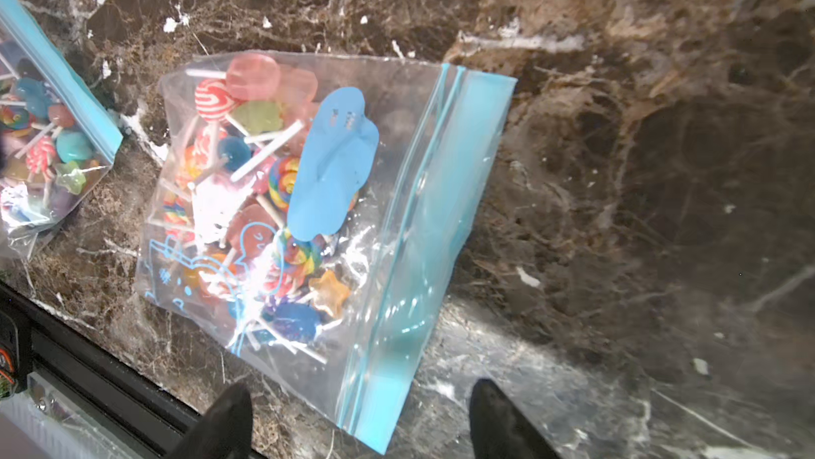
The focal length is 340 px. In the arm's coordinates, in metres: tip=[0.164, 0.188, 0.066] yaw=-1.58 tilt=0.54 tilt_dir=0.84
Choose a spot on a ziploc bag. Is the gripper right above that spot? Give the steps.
Ziploc bag: at (304, 242)
Where the gripper would land: (397, 345)
Gap right in the image ~ -0.037 m
Gap up in the image ~ 0.033 m
Image right, in the arm's axes = (cos(yaw), sin(yaw)) = (cos(-1.58), sin(-1.58)) = (-0.009, -1.000)
Image up, in the arm's axes = (-sin(yaw), cos(yaw)) = (1.000, -0.009)
Move = gap right * image right + gap up * image up = -0.037 * (-0.009, -1.000) + 0.033 * (1.000, -0.009) = (0.033, 0.037) m
New position = tip + move = (0.164, 0.188) + (0.033, 0.037) = (0.197, 0.225) m
Distance to move = sqrt(0.033**2 + 0.037**2) = 0.050 m
Lined up (within 0.02 m)? 0.050 >= 0.02, so no
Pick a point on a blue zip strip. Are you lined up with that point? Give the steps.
Blue zip strip: at (1, 3)
Where the gripper would land: (397, 345)
Gap right in the image ~ -0.270 m
Gap up in the image ~ 0.158 m
Image right, in the arm's axes = (cos(yaw), sin(yaw)) = (cos(-1.58), sin(-1.58)) = (-0.009, -1.000)
Image up, in the arm's axes = (-sin(yaw), cos(yaw)) = (1.000, -0.009)
Move = gap right * image right + gap up * image up = -0.270 * (-0.009, -1.000) + 0.158 * (1.000, -0.009) = (0.160, 0.269) m
New position = tip + move = (0.164, 0.188) + (0.160, 0.269) = (0.324, 0.457) m
Distance to move = sqrt(0.160**2 + 0.269**2) = 0.313 m
Lined up (within 0.02 m)? 0.313 >= 0.02, so no
